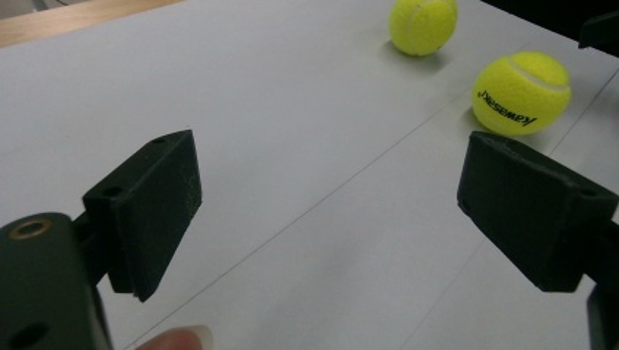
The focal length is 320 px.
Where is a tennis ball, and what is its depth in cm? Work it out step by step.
Position in the image: (521, 96)
Endpoints: (521, 53), (521, 134)
Span in pixels = 134 - 53 = 81 px
True span ≈ 6.2 cm
Depth = focal length · true span / span in pixels = 320 · 6.2 / 81 = 24.5 cm
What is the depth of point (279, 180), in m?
0.220
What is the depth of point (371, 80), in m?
0.305
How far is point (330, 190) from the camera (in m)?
0.219
